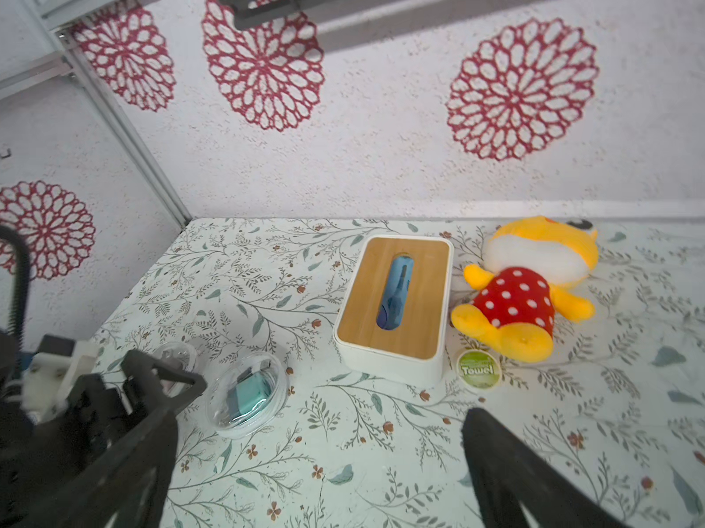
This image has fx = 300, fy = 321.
left or right of the jaws: the round green puck

Right

Along the gripper's pointing direction, how far is the fingertip plane from the round green puck (centimeters)? No need to be exact. Say it as you would aloud.

Nineteen centimetres

